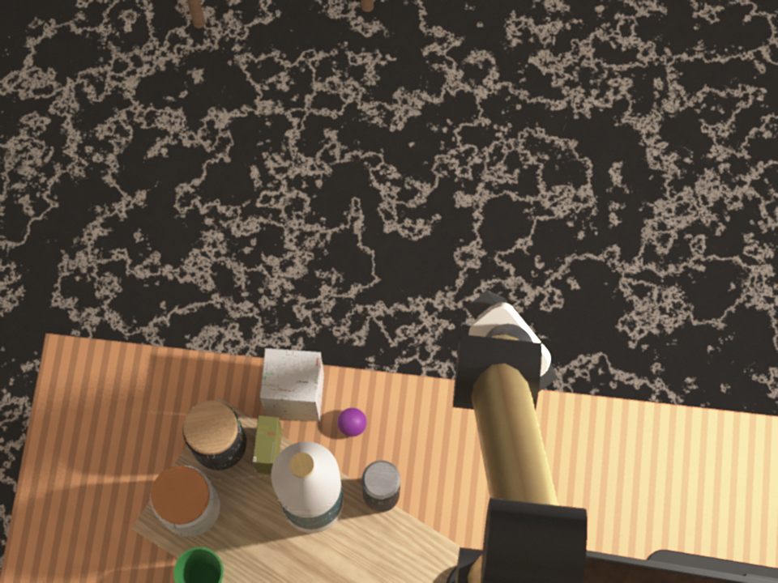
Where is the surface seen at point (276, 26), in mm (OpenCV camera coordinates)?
(-252, -596, 3378)

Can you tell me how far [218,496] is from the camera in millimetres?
2157

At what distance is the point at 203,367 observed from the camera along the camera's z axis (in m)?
2.226

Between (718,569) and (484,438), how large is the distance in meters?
0.800

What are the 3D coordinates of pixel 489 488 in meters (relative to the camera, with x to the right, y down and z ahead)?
(0.095, 0.186, 1.418)

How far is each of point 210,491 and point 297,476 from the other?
0.240m

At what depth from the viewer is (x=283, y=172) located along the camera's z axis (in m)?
3.278

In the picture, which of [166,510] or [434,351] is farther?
[434,351]

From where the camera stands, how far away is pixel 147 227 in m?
3.240

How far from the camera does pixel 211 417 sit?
207.4cm

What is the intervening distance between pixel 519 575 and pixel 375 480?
737 millimetres

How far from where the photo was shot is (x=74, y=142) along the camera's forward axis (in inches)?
129.76

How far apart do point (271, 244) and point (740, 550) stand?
139.7 centimetres

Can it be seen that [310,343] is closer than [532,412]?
No

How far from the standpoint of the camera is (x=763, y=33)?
3378mm

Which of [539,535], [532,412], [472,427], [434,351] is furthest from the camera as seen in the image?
[434,351]

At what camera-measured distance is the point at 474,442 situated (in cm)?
219.5
